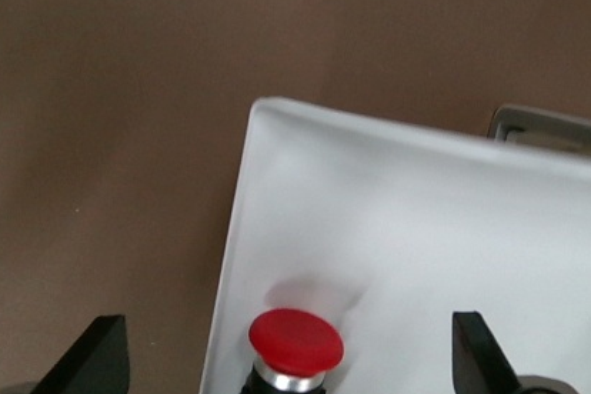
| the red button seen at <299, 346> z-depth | 0.210 meters |
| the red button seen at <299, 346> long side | 0.037 meters |
